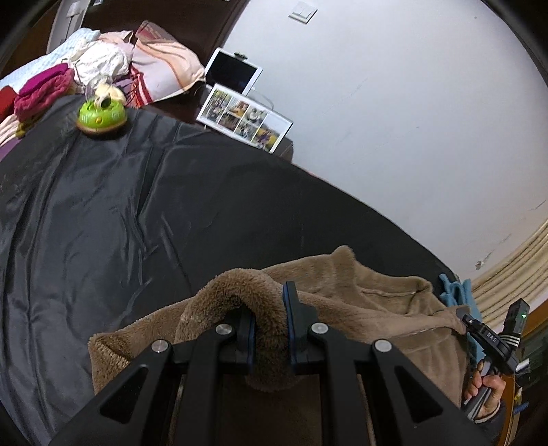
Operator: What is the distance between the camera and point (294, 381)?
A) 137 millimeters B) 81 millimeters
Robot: B)
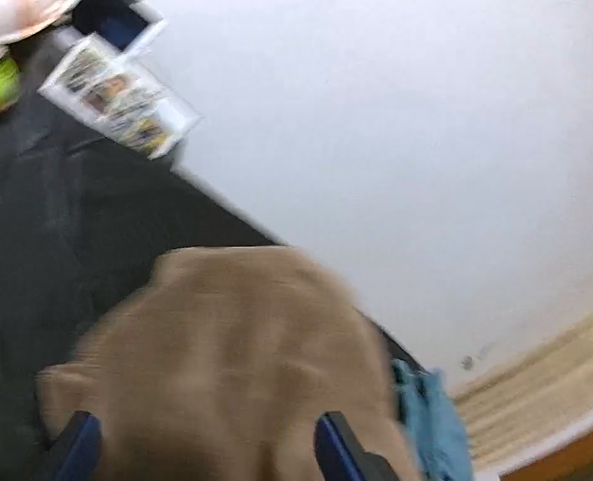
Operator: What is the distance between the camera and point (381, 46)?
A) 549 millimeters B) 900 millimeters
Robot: B)
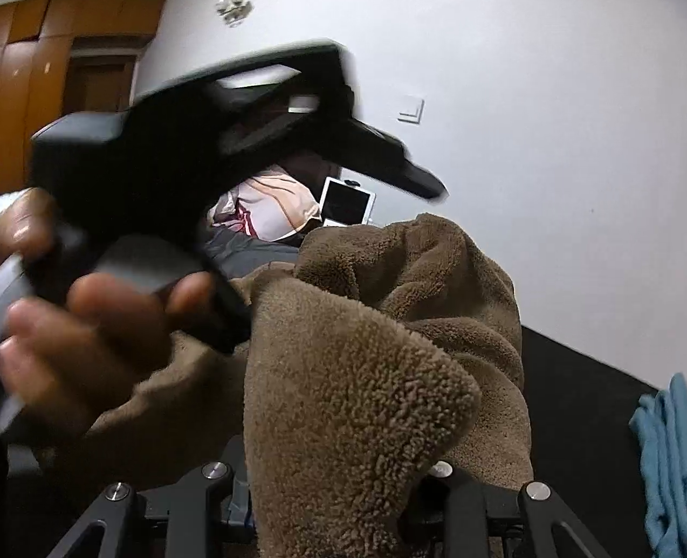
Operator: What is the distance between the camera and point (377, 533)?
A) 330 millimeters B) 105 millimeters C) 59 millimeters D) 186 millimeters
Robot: C)
